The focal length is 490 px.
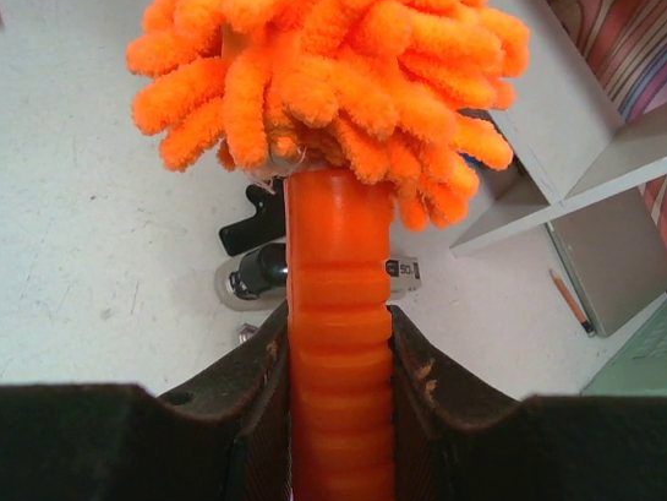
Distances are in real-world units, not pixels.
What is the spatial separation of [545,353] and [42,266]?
425mm

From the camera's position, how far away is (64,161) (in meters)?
0.305

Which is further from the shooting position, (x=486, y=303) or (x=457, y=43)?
(x=486, y=303)

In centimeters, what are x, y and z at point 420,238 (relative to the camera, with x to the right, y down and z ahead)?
(7.7, -1.1, 42.8)

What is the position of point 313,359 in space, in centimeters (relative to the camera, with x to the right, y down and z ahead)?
(-0.4, 2.3, 10.4)

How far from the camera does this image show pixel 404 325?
121 mm

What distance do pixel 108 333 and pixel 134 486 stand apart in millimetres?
278

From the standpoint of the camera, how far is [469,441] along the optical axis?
4.6cm

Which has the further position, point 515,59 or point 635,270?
point 635,270

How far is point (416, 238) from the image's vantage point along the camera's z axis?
42.6 cm

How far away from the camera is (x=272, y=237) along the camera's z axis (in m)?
0.353

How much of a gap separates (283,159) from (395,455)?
0.213ft

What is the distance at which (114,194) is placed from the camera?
31.4cm

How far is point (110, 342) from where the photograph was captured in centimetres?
28.7

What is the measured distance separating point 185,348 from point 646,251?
567mm

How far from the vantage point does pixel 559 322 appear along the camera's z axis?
486 mm

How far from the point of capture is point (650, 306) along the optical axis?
57.7cm

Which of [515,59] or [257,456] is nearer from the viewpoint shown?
[257,456]

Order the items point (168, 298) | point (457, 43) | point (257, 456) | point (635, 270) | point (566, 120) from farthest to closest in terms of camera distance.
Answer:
point (635, 270) > point (566, 120) > point (168, 298) > point (457, 43) > point (257, 456)

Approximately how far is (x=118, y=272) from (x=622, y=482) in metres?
0.309

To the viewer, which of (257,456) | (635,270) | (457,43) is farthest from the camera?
(635,270)

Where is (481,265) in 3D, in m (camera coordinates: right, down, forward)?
(0.141, 0.014, 0.456)

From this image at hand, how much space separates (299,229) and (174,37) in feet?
0.145
